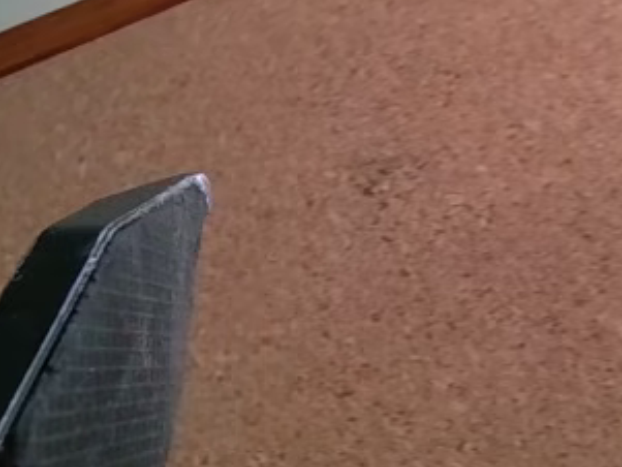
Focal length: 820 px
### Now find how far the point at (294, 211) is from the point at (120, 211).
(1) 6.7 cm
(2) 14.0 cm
(2)

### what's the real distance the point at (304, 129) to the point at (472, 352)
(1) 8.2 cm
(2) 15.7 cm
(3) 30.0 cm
(1)

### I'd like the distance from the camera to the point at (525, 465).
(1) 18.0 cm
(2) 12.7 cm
(1)

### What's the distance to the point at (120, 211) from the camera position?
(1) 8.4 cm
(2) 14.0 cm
(1)

